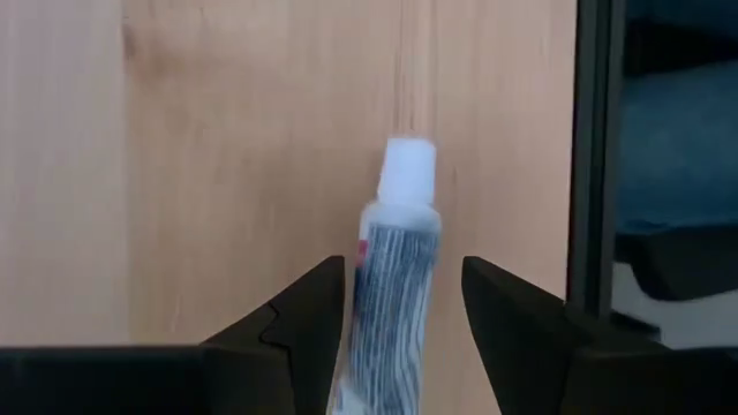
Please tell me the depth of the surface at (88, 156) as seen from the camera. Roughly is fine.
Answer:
The camera sees the surface at (88, 156) at a depth of 4 inches.
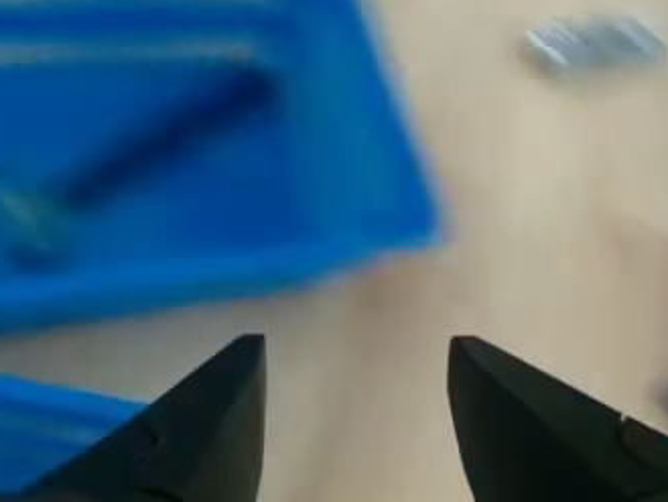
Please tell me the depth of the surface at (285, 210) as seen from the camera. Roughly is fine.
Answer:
The camera sees the surface at (285, 210) at a depth of 9 inches.
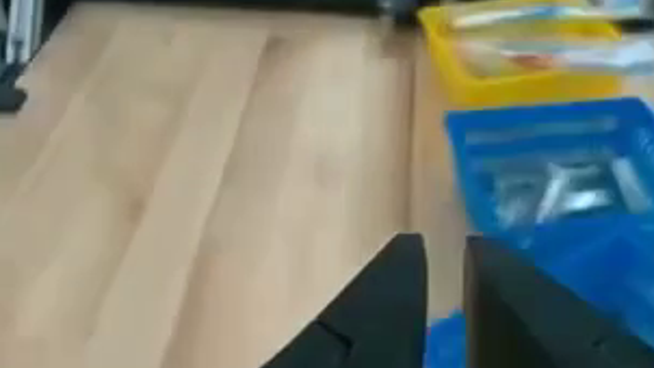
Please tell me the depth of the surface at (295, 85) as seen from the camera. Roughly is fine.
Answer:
The camera sees the surface at (295, 85) at a depth of 23 inches.
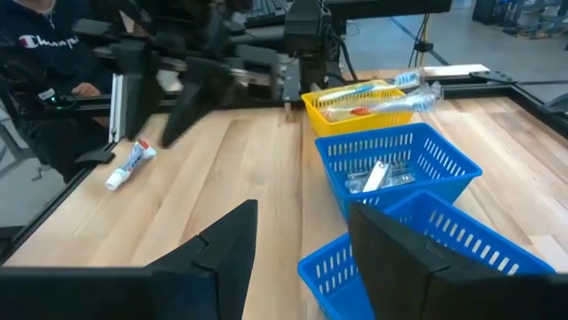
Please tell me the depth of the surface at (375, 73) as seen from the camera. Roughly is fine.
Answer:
The camera sees the surface at (375, 73) at a depth of 27 inches.
